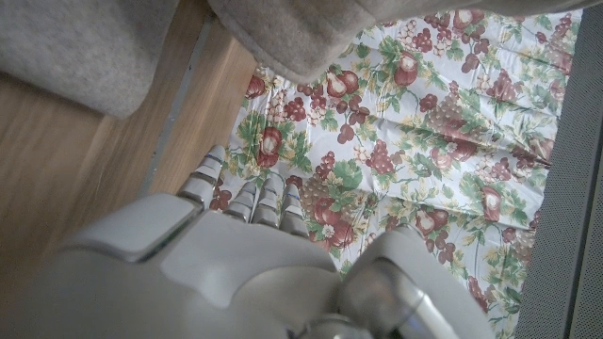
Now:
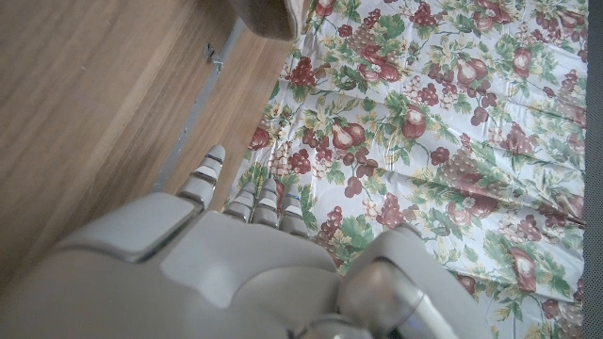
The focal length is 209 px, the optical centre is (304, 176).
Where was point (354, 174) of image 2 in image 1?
[347, 122]
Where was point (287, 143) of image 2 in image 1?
[283, 91]
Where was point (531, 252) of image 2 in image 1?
[500, 190]
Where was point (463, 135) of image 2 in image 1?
[452, 82]
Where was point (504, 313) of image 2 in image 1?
[470, 239]
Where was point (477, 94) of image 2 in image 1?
[470, 40]
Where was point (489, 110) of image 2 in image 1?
[480, 57]
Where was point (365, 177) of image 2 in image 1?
[357, 124]
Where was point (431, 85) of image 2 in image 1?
[426, 30]
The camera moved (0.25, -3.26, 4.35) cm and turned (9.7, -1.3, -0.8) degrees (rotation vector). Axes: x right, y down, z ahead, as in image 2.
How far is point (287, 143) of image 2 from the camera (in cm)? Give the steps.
In image 1: (283, 91)
Lens distortion: small, but non-square pixels can throw off triangulation
Depth: about 52.8 cm
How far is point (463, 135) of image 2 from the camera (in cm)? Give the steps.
In image 1: (452, 82)
Lens distortion: small, but non-square pixels can throw off triangulation
Depth: about 56.2 cm
